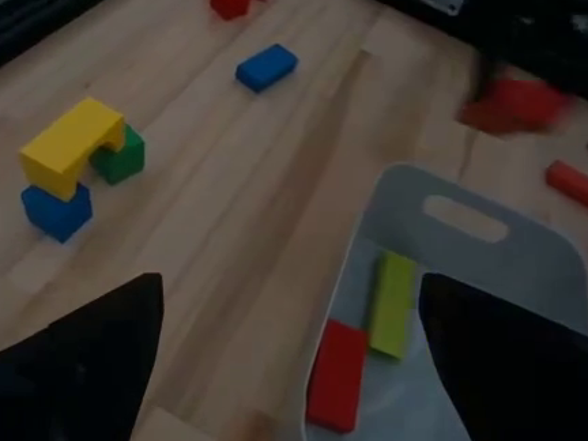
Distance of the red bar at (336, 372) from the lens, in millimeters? approx. 262 mm
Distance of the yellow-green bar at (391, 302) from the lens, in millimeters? approx. 303 mm
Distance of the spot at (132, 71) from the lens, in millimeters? approx. 381 mm
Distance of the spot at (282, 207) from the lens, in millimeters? approx. 345 mm
